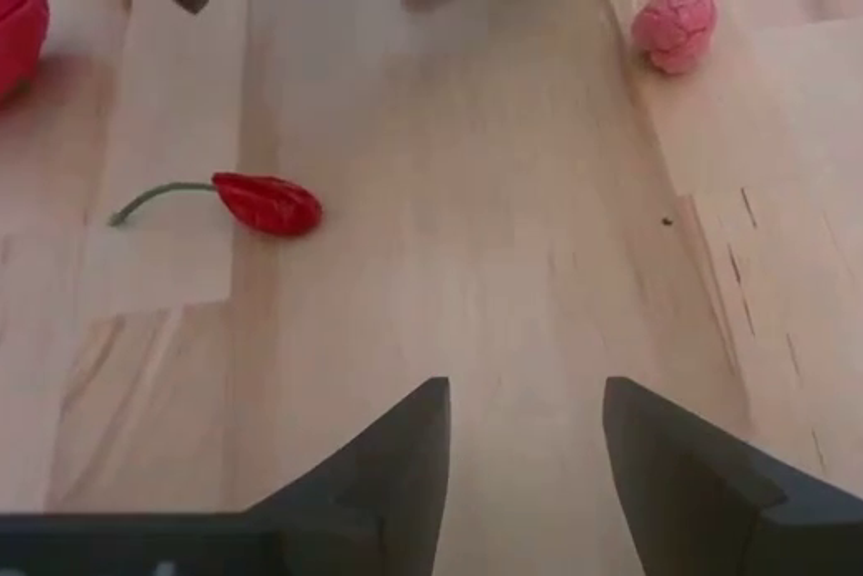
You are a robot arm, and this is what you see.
Input: Which side would I find the green stem on relative to my fingers, left or right?
(a) right
(b) left
Output: (b) left
Input: Operator here: in the gripper camera, should I jog up or down to aim at the green stem?
(a) down
(b) up
Output: (b) up
Input: From the camera, how far is the green stem?
(a) 17.5cm
(b) 11.7cm
Output: (a) 17.5cm
